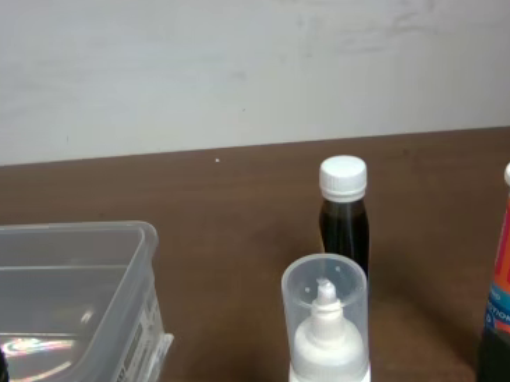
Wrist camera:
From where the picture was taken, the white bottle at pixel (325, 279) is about 15.8 centimetres away.
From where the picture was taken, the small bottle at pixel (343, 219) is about 30.0 centimetres away.
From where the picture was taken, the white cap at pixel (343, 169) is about 29.3 centimetres away.
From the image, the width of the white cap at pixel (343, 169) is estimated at 2.9 centimetres.
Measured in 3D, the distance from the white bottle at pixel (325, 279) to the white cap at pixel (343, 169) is 14.9 centimetres.
